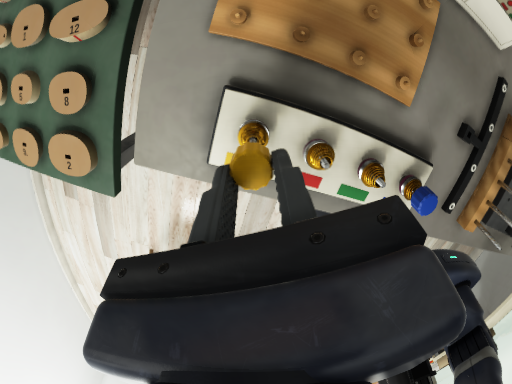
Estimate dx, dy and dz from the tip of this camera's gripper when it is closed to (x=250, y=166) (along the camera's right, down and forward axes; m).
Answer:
(-0.002, 0.000, -0.016)

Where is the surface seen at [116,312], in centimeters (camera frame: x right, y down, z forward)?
(-4.5, 3.9, 5.6)

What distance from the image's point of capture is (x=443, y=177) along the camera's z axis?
255mm

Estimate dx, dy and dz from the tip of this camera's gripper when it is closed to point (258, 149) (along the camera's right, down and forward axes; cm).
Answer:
(0.3, -1.0, -1.9)

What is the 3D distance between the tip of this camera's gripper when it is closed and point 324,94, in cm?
12.4

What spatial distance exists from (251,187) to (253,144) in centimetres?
2.8

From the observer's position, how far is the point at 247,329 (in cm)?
4.4

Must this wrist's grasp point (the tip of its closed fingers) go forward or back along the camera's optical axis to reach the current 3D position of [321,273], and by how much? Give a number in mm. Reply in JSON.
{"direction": "back", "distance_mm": 102}

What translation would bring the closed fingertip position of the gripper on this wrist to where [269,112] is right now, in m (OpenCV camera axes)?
(0.014, -0.058, 0.046)

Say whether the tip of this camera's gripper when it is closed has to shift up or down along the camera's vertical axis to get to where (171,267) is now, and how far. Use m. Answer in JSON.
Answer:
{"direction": "down", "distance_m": 0.040}

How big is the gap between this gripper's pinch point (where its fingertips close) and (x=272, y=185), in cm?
11.2

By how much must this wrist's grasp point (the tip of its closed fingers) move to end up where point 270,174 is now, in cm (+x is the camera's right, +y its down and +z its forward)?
(1.0, 0.5, -1.4)

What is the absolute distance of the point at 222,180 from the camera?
134 millimetres

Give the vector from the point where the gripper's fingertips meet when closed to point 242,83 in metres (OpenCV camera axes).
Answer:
(-0.012, -0.092, 0.052)

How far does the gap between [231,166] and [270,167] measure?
0.080 feet

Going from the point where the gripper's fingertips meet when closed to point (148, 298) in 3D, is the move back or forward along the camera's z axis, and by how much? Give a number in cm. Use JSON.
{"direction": "back", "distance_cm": 9.3}

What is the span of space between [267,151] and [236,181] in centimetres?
2.8

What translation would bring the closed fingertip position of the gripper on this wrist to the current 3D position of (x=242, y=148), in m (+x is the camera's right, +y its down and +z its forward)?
(-0.007, -0.012, -0.011)

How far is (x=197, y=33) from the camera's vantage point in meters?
0.18

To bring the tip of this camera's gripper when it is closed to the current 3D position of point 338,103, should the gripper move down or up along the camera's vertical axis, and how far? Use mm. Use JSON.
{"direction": "up", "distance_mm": 78}
